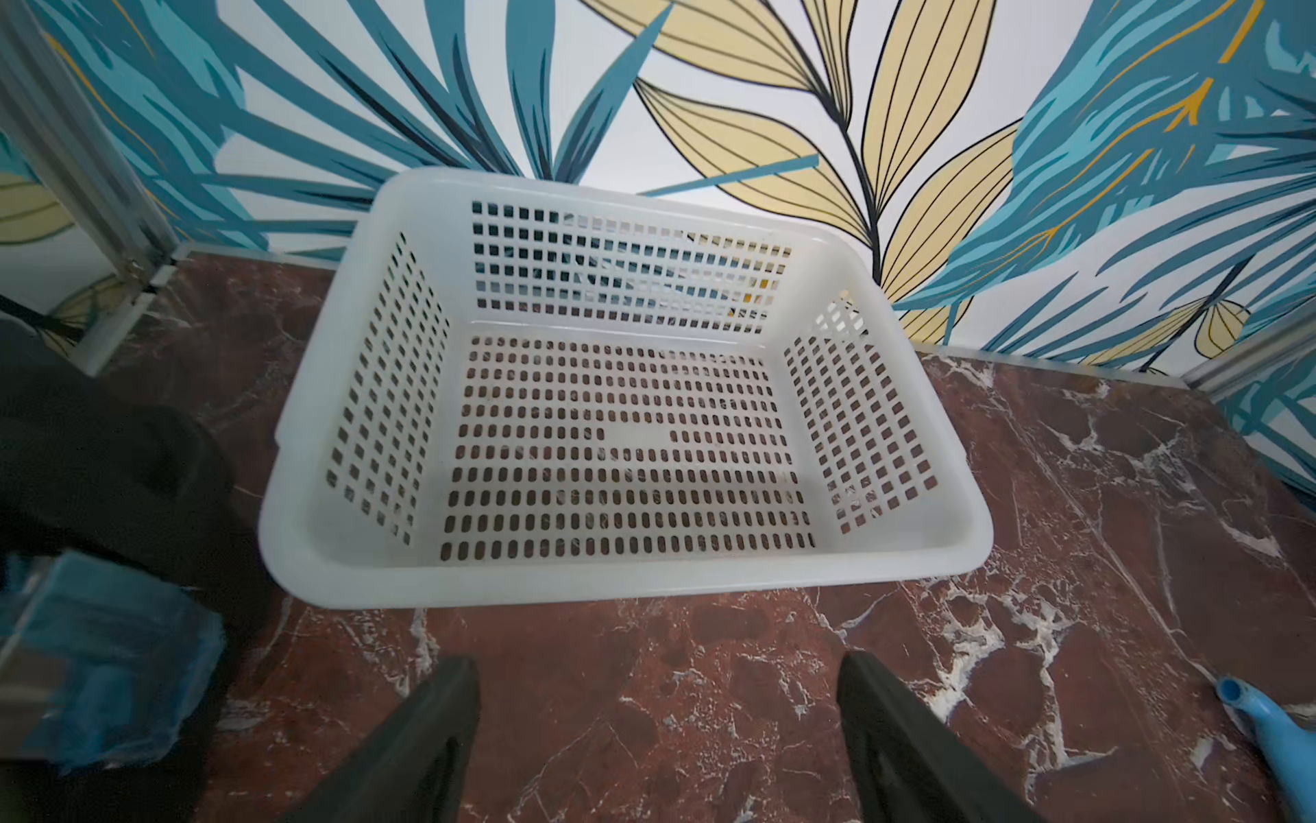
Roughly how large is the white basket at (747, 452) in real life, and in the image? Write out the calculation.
True size ≈ 35.3 cm
Edges: (291, 390), (926, 379)
Size in the image = √((926 − 291)² + (390 − 379)²) = 635 px
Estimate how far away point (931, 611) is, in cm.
33.3
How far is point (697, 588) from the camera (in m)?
0.195
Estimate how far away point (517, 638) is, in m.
0.265
